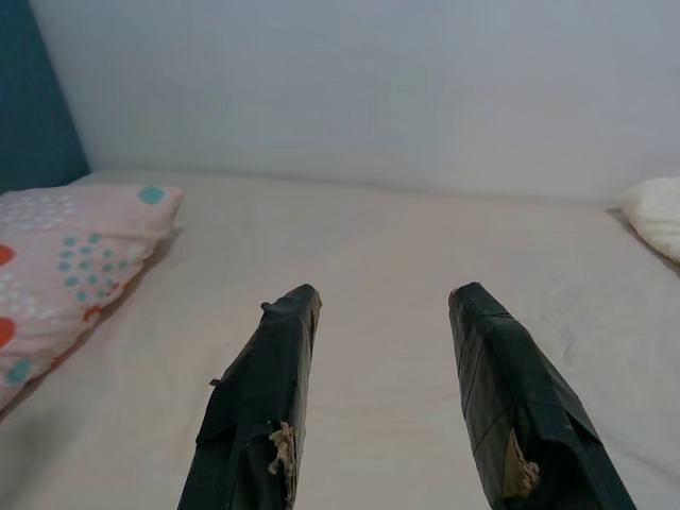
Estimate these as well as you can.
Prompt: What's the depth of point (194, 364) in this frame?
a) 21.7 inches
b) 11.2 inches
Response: a

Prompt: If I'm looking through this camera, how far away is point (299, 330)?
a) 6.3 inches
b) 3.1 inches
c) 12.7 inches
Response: b

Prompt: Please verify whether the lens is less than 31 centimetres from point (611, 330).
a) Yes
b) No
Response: b

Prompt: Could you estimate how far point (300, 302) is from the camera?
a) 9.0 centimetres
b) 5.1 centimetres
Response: a

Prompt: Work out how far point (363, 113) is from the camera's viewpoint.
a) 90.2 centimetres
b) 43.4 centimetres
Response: a

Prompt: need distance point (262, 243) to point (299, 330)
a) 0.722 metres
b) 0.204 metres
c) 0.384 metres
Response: a

